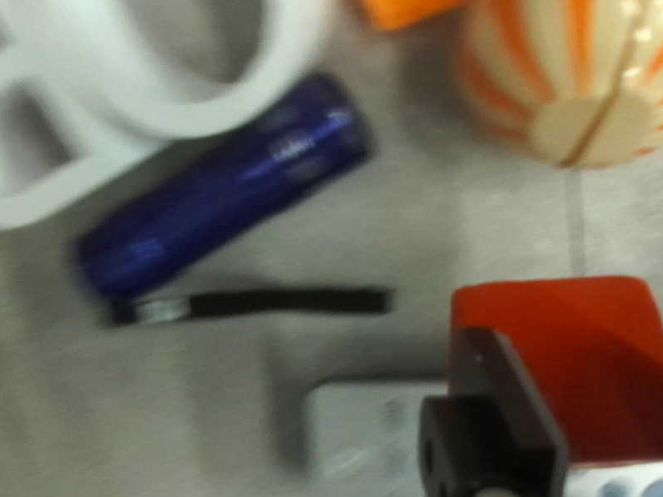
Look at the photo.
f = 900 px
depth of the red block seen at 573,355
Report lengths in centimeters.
Roughly 16.6 cm.
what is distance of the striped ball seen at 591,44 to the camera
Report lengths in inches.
About 6.5 in from the camera.
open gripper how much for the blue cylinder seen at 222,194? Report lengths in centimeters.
About 2.1 cm across.
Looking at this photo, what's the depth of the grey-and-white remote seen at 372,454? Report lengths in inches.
It's about 9.2 in away.
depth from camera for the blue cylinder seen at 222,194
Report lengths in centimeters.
Approximately 21.5 cm.
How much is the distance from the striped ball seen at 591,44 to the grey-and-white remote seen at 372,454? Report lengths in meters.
I'd say 0.112 m.
